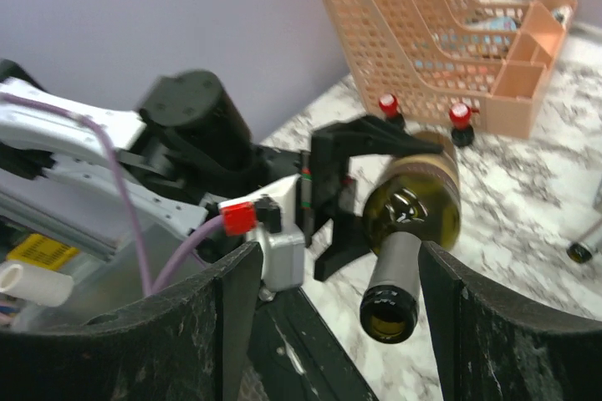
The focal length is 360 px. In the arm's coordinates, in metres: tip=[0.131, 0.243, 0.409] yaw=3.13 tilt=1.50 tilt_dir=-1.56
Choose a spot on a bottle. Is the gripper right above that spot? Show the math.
Bottle: at (413, 204)
Going straight down, the gripper lands at: (367, 284)
Error right in the image: about 0.022 m
Error up in the image: about 0.070 m
Image right, in the arm's axes = (cos(yaw), sin(yaw)) = (cos(3.13), sin(3.13)) = (-1.000, 0.012)
Image up, in the arm's axes = (-sin(yaw), cos(yaw)) = (-0.012, -1.000)
Move = error right * image right + error up * image up = 0.022 * (-1.000, 0.012) + 0.070 * (-0.012, -1.000) = (-0.023, -0.070) m
New position = tip + move = (0.131, 0.243) + (-0.023, -0.070) = (0.108, 0.173) m
Length of the move = sqrt((-0.023)^2 + (-0.070)^2) = 0.074 m
Lined up (within 0.02 m)? 0.074 >= 0.02, so no
